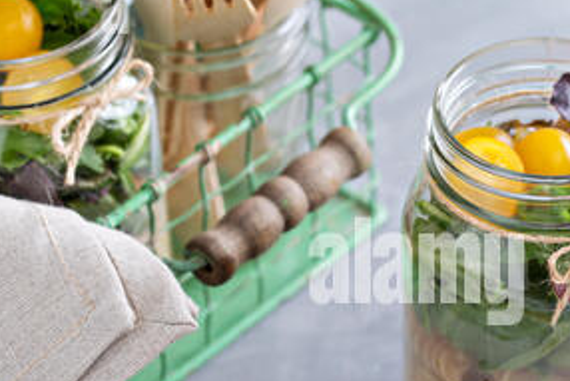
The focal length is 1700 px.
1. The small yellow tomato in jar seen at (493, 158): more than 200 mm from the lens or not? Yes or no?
yes
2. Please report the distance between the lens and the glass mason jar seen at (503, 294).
463 mm
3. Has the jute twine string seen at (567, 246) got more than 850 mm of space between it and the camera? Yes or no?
no
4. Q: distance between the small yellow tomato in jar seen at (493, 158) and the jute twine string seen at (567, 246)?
31 mm
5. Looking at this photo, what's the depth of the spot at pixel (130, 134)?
516 mm
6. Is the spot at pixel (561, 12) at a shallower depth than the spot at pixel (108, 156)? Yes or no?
no
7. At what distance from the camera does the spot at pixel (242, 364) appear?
580 mm
